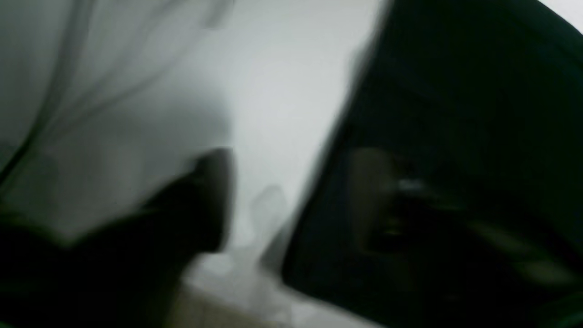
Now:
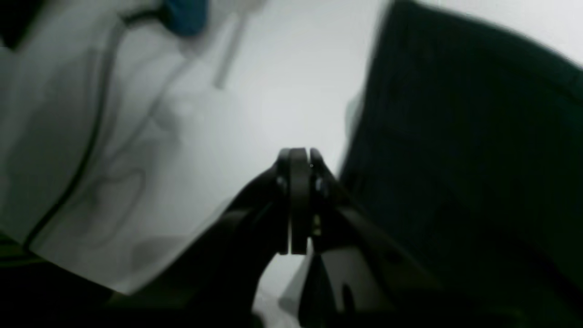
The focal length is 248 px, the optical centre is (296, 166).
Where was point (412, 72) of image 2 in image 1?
[421, 26]
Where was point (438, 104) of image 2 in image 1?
[446, 63]
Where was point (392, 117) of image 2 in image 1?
[397, 75]
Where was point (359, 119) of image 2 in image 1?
[361, 75]
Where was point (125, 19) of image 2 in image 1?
out of view
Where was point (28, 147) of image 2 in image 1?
out of view
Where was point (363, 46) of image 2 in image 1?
out of view
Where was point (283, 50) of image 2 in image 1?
out of view
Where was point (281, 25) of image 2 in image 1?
out of view
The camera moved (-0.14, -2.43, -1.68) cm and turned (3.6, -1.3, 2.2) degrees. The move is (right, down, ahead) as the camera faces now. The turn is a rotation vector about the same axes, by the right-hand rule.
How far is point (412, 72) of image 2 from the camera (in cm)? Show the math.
Match in image 1: (421, 26)
Lens distortion: small
With the camera's turn undone = (421, 26) rotated by (-3.6, 1.3, -2.2) degrees = (419, 40)
Shift in y = 40 − 72 = -32 px
Pixels from centre = 40 − 166 = -126 px
Depth = (focal length × move down − pixels from centre × move ahead) / shift = (248 × (-2.43) − (-126) × (-1.68)) / (-32) = (-602.64 − 211.68) / (-32) = -814.32 / (-32) = 25.4 cm
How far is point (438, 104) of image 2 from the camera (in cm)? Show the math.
Match in image 1: (446, 63)
Lens distortion: small
With the camera's turn undone = (446, 63) rotated by (-3.6, 1.3, -2.2) degrees = (446, 74)
Shift in y = 74 − 104 = -30 px
Pixels from centre = 74 − 166 = -92 px
Depth = (focal length × move down − pixels from centre × move ahead) / shift = (248 × (-2.43) − (-92) × (-1.68)) / (-30) = (-602.64 − 154.56) / (-30) = -757.2 / (-30) = 25.2 cm
